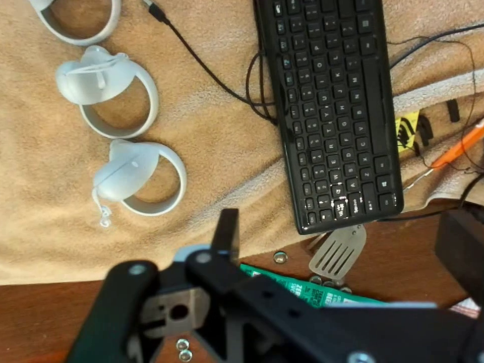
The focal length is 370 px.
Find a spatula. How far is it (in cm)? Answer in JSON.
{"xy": [340, 252], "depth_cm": 52.2}
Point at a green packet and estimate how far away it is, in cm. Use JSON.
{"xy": [309, 290], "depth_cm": 52.5}
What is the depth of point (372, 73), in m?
0.428
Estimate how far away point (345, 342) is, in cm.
7.3
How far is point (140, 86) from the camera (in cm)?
45.4
